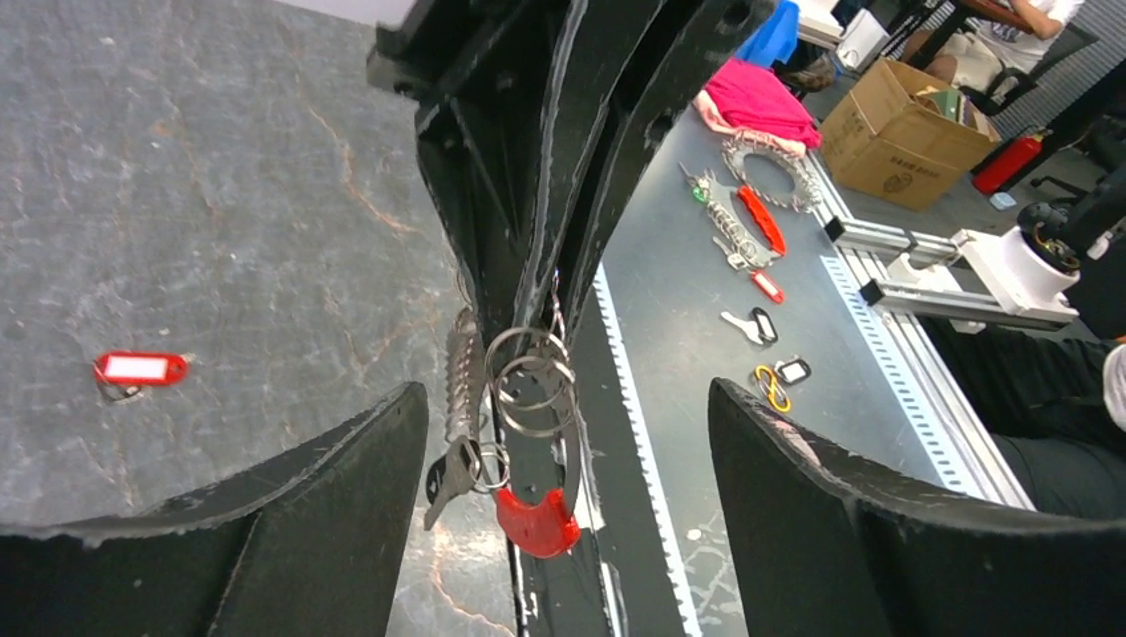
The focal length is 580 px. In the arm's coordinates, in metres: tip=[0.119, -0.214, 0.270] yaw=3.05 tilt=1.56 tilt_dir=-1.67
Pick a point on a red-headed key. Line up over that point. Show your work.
Red-headed key: at (541, 527)
Spot straight below the gripper: (551, 412)
Error right in the picture ≈ 0.009 m
Error up in the picture ≈ -0.019 m
Picture right, in the arm's axes = (cos(yaw), sin(yaw)) = (cos(3.05), sin(3.05)) = (-0.996, 0.091)
Picture up, in the arm's axes = (-sin(yaw), cos(yaw)) = (-0.091, -0.996)
Move = error right × picture right + error up × picture up = 0.009 × (-0.996, 0.091) + (-0.019) × (-0.091, -0.996) = (-0.007, 0.020) m
New position = tip + move = (0.119, -0.214) + (-0.007, 0.020) = (0.112, -0.194) m
Distance to move = √((-0.007)² + 0.020²) = 0.021 m
Already lined up (within 0.02 m)? 0.021 ≥ 0.02, so no
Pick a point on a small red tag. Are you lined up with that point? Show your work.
Small red tag: at (122, 368)
Spot straight below the gripper: (551, 412)
Error right in the picture ≈ -0.208 m
Error up in the picture ≈ 0.122 m
Picture right, in the arm's axes = (cos(yaw), sin(yaw)) = (cos(3.05), sin(3.05)) = (-0.996, 0.091)
Picture up, in the arm's axes = (-sin(yaw), cos(yaw)) = (-0.091, -0.996)
Move = error right × picture right + error up × picture up = -0.208 × (-0.996, 0.091) + 0.122 × (-0.091, -0.996) = (0.196, -0.140) m
New position = tip + move = (0.119, -0.214) + (0.196, -0.140) = (0.315, -0.354) m
Distance to move = √(0.196² + (-0.140)²) = 0.241 m
Lined up (within 0.02 m)? 0.241 ≥ 0.02, so no
